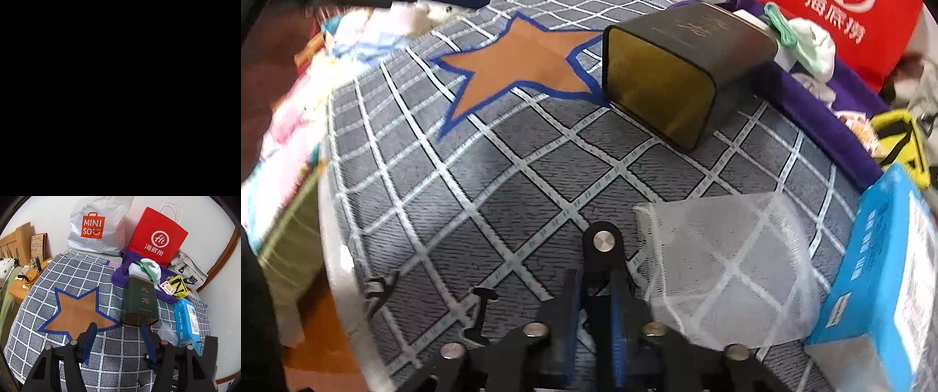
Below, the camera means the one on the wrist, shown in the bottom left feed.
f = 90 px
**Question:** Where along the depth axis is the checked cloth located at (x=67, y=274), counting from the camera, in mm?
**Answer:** ~250 millimeters

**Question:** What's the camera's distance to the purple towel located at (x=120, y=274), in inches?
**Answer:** ~10.4 inches

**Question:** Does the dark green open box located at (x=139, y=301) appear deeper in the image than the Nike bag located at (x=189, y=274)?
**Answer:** Nope

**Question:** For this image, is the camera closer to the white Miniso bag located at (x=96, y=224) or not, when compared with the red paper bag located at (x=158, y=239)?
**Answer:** Yep

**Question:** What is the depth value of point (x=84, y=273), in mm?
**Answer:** ~273 millimeters

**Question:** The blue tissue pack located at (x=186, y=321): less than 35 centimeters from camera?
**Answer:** Yep

